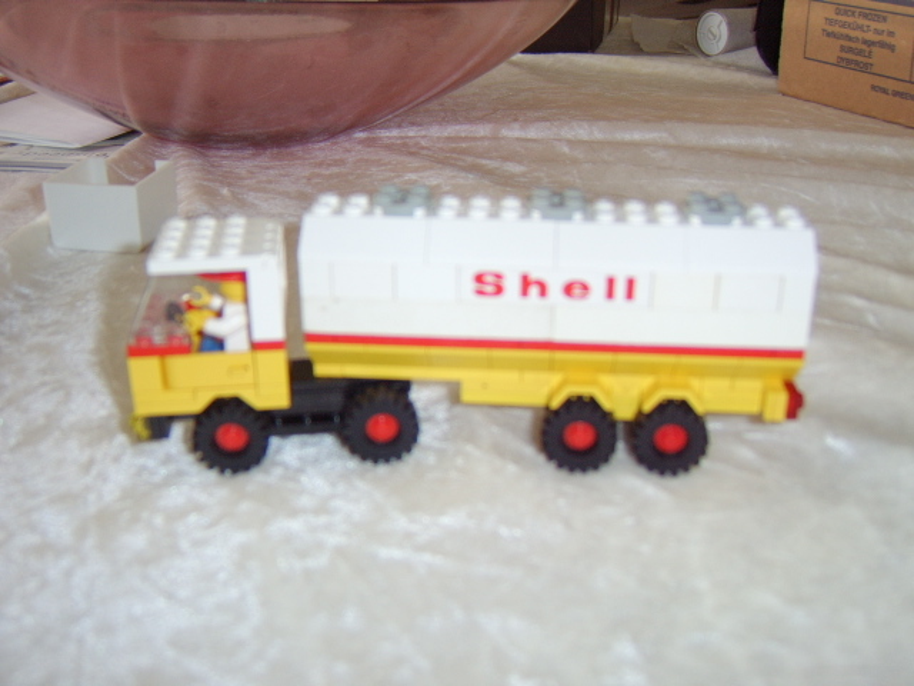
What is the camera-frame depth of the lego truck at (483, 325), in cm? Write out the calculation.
Opposite edges: (134, 329), (810, 329)
Real span parallel to the image plane: about 18.8 cm
Apparent span = 810 - 134 = 676 px
Focal length: about 820 px
Depth = focal length * real span / apparent span = 820 * 18.8 / 676 = 22.8 cm
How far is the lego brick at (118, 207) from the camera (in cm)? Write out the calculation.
Opposite edges: (45, 205), (177, 205)
Real span parallel to the image plane: about 6.9 cm
Apparent span = 177 - 45 = 132 px
Depth = focal length * real span / apparent span = 820 * 6.9 / 132 = 42.9 cm
